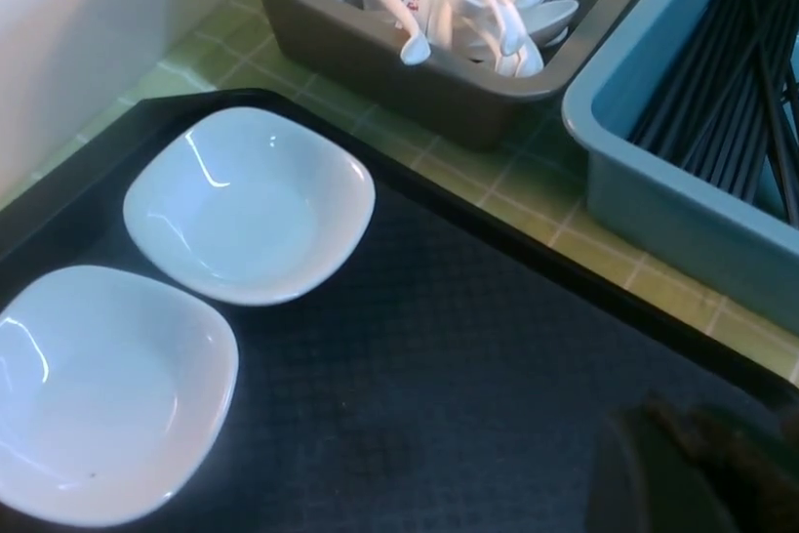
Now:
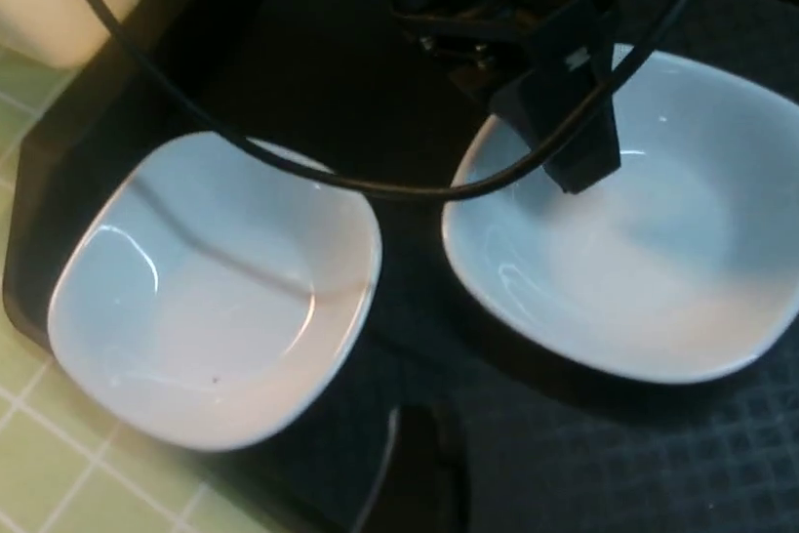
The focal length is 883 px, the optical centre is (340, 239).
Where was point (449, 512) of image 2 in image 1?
on the gripper
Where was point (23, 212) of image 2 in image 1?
out of view
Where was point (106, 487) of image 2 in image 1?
out of view
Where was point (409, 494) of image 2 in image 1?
on the gripper
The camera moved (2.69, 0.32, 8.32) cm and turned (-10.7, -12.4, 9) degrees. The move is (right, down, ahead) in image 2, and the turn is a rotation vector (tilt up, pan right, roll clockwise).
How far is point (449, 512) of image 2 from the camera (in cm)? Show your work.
Match in image 1: it moves with the camera, so can't triangulate
Depth ~ 8.8 cm
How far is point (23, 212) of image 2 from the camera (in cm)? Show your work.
Match in image 1: out of view, so can't triangulate
Depth ~ 39.5 cm
